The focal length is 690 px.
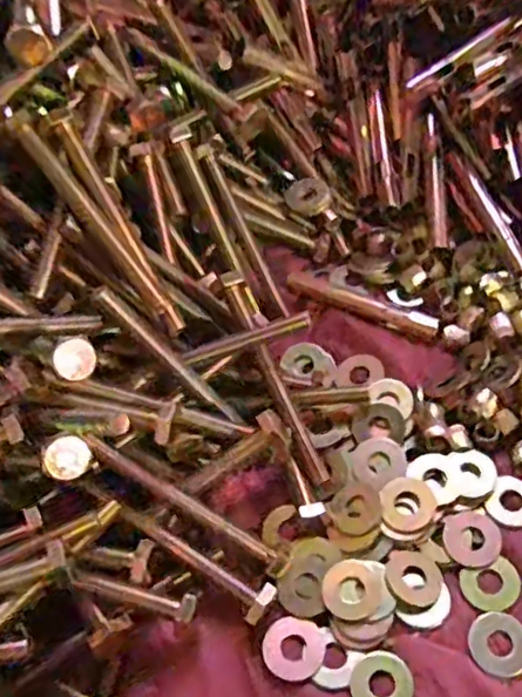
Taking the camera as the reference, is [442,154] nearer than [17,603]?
No

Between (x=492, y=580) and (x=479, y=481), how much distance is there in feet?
0.143

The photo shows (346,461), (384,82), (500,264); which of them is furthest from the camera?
(384,82)

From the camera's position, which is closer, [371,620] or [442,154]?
[371,620]

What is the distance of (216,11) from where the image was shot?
16.01 inches

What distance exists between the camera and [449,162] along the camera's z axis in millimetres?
385

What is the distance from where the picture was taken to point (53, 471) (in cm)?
25.3

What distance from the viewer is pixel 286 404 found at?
0.316 metres

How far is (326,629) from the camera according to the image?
274mm

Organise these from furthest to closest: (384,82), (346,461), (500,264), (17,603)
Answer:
(384,82), (500,264), (346,461), (17,603)

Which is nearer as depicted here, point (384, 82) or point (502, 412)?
point (502, 412)

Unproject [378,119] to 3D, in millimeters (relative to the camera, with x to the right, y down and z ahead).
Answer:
(68, -130, 402)

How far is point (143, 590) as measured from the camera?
0.883ft

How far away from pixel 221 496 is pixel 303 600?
61 millimetres

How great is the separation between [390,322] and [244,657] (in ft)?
0.581

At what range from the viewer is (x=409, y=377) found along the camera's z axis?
33.6 cm

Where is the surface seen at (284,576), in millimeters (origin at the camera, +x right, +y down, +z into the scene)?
(10, 96, 286)

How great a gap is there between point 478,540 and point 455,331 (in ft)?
0.354

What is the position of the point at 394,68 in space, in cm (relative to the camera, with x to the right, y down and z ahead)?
(7.7, -15.9, 40.4)

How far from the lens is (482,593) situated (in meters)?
0.277

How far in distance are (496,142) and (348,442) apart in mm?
183

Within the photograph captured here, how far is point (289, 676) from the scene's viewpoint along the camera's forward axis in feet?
0.872
